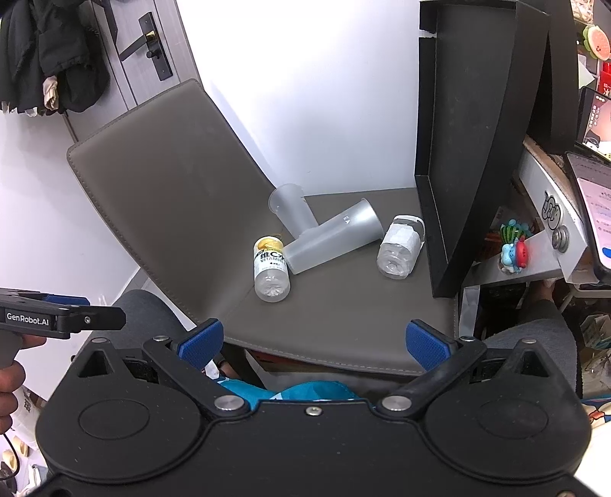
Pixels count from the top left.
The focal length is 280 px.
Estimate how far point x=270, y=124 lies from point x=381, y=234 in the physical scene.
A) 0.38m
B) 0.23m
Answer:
A
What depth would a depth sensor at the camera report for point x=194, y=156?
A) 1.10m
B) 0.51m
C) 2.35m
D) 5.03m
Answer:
B
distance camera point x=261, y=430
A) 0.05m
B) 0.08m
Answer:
A
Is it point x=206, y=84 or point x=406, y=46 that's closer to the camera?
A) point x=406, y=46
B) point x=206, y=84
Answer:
A
